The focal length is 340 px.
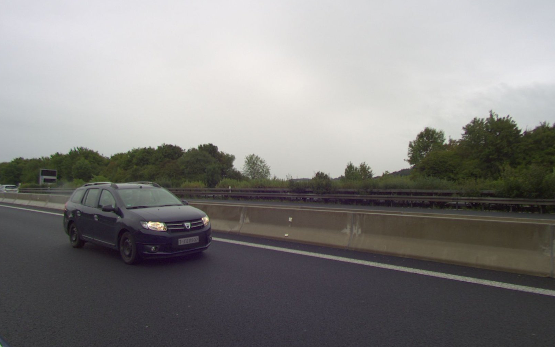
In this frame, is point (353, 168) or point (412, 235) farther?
point (353, 168)

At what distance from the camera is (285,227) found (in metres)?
8.90

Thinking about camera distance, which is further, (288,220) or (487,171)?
(487,171)

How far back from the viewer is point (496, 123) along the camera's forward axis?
1648 inches

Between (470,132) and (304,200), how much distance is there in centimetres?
2761

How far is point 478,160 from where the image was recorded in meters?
42.4

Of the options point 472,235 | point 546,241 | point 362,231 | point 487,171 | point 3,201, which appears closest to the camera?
point 546,241

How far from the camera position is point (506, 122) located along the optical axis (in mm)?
41665

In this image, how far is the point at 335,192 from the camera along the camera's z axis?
84.6 feet

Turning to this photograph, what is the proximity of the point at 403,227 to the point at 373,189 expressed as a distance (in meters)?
17.6

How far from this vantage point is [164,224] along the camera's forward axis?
7518 millimetres

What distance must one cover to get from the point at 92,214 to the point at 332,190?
2042cm

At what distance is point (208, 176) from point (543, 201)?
66.0 meters

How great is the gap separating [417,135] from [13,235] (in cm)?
5553

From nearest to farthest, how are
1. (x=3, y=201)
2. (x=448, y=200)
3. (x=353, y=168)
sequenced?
(x=448, y=200) < (x=3, y=201) < (x=353, y=168)

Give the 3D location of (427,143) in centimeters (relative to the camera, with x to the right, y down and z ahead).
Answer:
(2370, -467, 5479)

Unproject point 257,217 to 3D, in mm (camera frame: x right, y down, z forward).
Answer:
(-571, 1206, 9650)

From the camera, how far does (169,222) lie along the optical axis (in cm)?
749

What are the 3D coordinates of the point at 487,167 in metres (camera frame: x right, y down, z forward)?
(25.05, -0.65, 41.32)

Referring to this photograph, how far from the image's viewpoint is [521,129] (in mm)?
40438

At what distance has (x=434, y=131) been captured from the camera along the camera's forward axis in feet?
179

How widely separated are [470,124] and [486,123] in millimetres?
2871

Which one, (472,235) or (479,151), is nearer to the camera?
(472,235)
